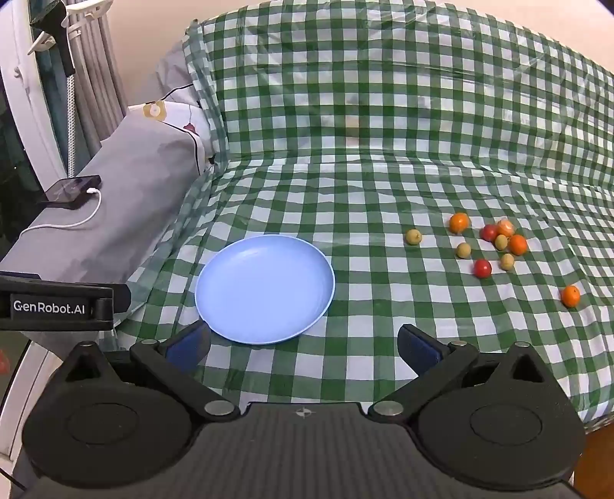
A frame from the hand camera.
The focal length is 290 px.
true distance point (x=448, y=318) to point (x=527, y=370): 12.6 inches
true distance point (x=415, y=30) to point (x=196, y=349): 29.5 inches
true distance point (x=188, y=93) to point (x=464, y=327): 30.6 inches
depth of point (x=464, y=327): 13.4 inches
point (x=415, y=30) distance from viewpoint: 19.1 inches
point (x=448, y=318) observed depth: 14.0 inches
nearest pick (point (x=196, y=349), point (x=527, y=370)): point (x=527, y=370)
